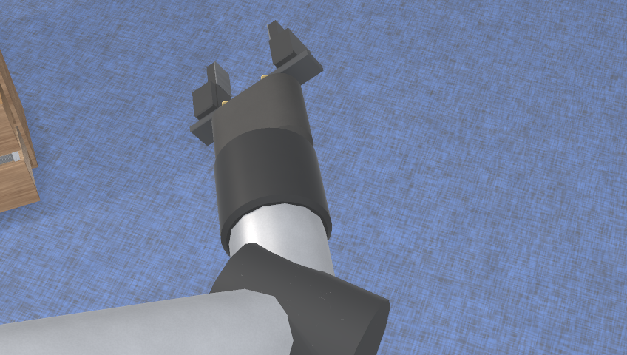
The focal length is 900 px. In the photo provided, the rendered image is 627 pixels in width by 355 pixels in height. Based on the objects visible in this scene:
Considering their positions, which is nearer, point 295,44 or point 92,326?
point 92,326

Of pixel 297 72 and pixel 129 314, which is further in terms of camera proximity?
pixel 297 72

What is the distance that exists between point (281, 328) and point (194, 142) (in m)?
1.689

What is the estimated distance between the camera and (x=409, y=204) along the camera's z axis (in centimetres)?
199.3

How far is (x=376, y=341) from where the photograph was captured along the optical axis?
48.7cm

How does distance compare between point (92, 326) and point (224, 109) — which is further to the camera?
point (224, 109)

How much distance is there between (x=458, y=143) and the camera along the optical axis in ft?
6.888

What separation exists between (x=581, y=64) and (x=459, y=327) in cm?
82.7

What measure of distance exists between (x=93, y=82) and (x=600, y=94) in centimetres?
124.5

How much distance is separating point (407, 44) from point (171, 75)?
1.983ft

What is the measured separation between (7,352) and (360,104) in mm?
1851

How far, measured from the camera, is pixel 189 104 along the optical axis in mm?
2173

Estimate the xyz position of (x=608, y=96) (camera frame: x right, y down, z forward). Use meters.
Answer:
(0.719, -0.198, 2.188)

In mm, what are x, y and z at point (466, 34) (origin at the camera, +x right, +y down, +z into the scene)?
(395, -370, 2319)

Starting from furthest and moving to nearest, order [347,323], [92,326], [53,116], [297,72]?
[53,116], [297,72], [347,323], [92,326]

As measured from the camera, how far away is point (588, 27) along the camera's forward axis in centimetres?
233.4

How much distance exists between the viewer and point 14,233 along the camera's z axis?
1947mm

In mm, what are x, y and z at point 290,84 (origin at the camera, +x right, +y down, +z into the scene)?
(-15, -61, 591)

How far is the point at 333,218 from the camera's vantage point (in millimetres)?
1970

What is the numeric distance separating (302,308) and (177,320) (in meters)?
0.069

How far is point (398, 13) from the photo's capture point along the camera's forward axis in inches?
93.17

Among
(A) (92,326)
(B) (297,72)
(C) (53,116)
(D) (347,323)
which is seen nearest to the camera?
(A) (92,326)

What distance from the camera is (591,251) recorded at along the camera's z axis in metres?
1.919
